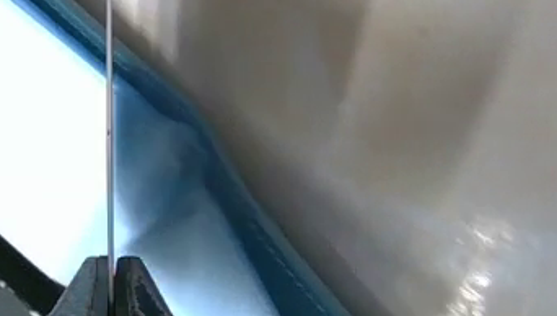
Determine the additional camera distance of point (17, 259) over point (197, 199).
A. 2.5 centimeters
B. 7.5 centimeters
C. 13.0 centimeters
D. 4.3 centimeters
-> C
Between point (145, 38) and point (21, 207), which is further from where the shot was taken?
A. point (145, 38)
B. point (21, 207)
-> B
Can you measure point (368, 204) to point (21, 207)?
A. 21.9 centimeters
B. 11.0 centimeters
-> B
Along the viewing direction, how far away is point (368, 204)?
A. 21.7 centimeters
B. 13.7 centimeters
C. 34.4 centimeters
-> B
How far apart are point (17, 259) and point (51, 92) in real space, point to point?
A. 51.4 centimeters
B. 97.0 centimeters
C. 14.5 centimeters
D. 27.3 centimeters
-> C
Give me the depth of point (370, 235).
A. 6.8 centimeters
B. 60.5 centimeters
C. 14.1 centimeters
D. 29.2 centimeters
-> C
How far would I have to move to get from point (145, 38) to point (197, 199) in a straight line?
A. 1.0 centimeters
B. 3.7 centimeters
C. 1.9 centimeters
D. 7.4 centimeters
-> B
